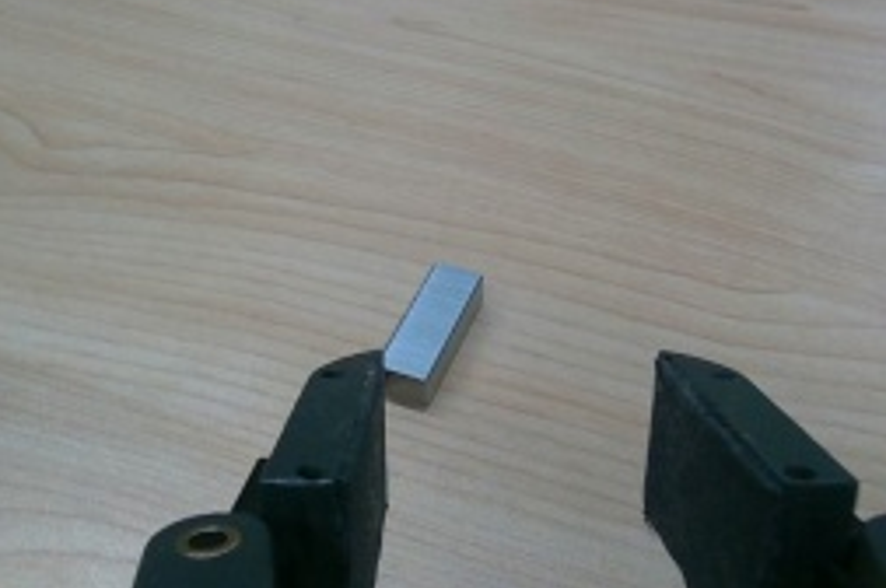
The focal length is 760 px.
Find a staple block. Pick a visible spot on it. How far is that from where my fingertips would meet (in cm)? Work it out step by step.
Where the fingertips would meet: at (514, 407), depth: about 11.2 cm
Staple block: at (439, 334), depth: about 17.2 cm
Forward = object depth - fingertip depth = 17.2 - 11.2 = 6.0 cm
Right of the fingertips: about -1.2 cm
Down from the fingertips: about -1.3 cm
Total distance = sqrt(forward^2 + right^2 + down^2) = sqrt(6.0^2 + (-1.2)^2 + (-1.3)^2) = 6.3 cm
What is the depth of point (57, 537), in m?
0.153
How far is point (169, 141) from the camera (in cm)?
23.7
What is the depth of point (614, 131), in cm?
23.4
